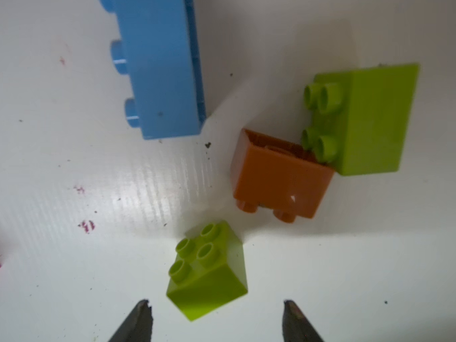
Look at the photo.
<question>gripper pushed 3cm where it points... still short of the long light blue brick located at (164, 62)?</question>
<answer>no</answer>
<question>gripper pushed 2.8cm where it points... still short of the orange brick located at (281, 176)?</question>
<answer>no</answer>
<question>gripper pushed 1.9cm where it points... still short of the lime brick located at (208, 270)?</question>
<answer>no</answer>
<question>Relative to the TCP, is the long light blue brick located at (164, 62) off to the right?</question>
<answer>no</answer>
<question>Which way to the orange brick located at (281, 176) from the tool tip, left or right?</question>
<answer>From what I can see, right.</answer>
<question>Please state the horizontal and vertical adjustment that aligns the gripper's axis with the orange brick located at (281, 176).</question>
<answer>Shift 2.3cm right and 5.6cm up.</answer>
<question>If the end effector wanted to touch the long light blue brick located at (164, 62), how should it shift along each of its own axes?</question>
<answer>Move 1.6cm left, 9.0cm up and 1.3cm forward.</answer>
